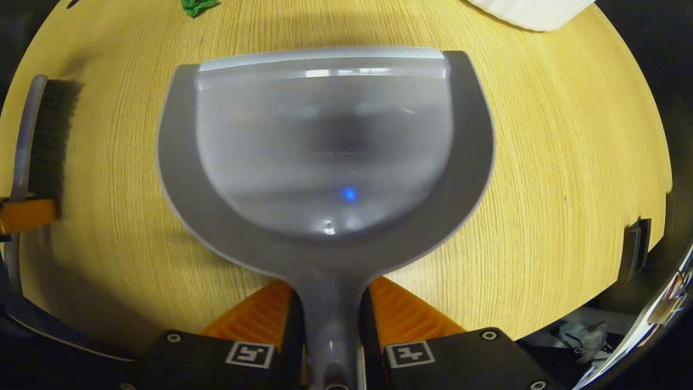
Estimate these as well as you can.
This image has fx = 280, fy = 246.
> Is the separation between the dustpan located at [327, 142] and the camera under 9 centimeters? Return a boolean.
false
